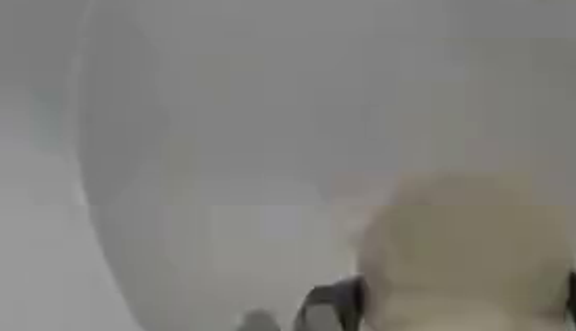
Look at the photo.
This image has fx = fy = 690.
Between the surface at x=220, y=135 and the cream bun at x=463, y=260, how far is it (meters)? approximately 0.127 meters
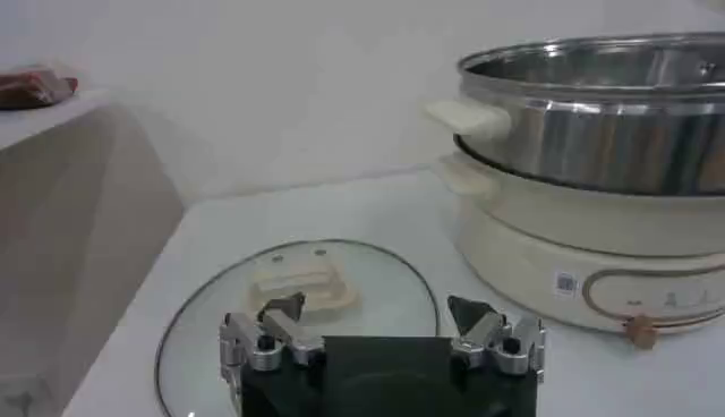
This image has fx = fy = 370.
Between the cover at x=329, y=292 and the surface at x=281, y=96, how far is it (meters)? approximately 0.364 meters
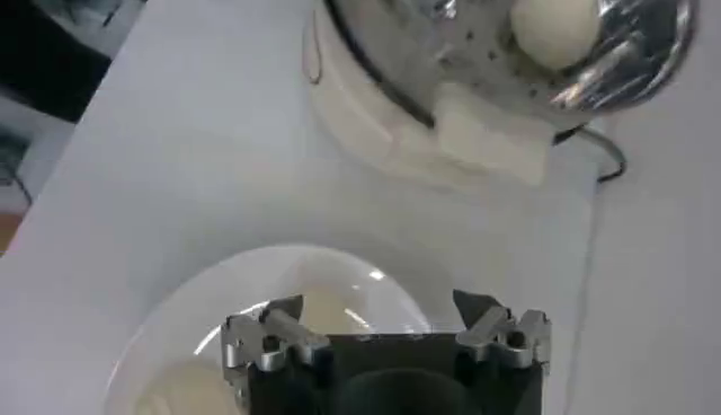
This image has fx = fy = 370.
Between the bun at x=327, y=306 and the surface at x=145, y=283, how far is it (meters)? approximately 0.168 meters
